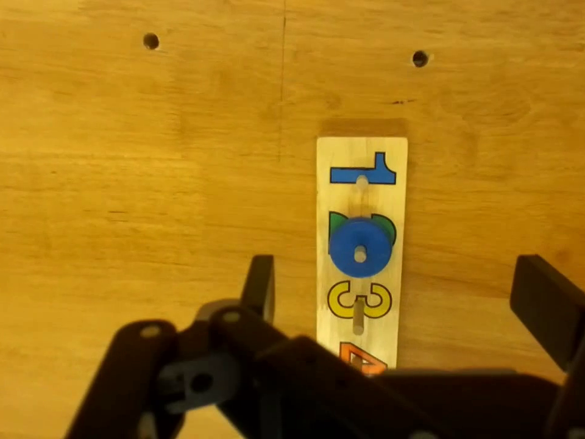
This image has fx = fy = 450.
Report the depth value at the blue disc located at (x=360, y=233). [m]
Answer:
0.268 m
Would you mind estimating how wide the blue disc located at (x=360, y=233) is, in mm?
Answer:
38 mm
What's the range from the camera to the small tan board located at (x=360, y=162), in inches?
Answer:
10.6 in
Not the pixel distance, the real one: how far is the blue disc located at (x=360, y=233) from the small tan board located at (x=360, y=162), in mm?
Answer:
43 mm
